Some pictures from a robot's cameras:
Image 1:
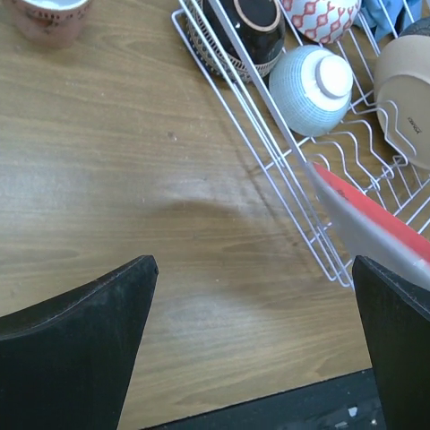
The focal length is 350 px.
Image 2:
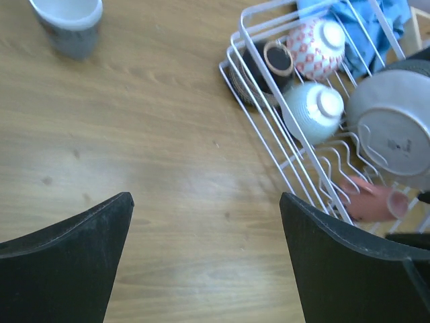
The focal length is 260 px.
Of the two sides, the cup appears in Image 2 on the left.
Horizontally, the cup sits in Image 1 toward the left.
